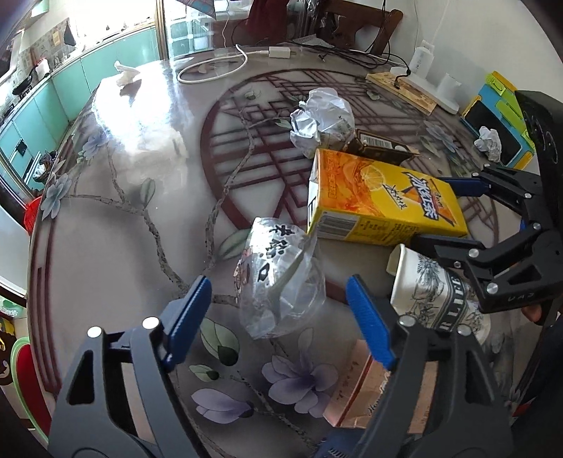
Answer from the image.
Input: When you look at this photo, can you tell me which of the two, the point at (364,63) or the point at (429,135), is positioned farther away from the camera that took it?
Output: the point at (364,63)
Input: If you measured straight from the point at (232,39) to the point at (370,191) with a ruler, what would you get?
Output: 100.2 cm
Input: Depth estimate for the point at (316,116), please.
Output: 16.7 cm
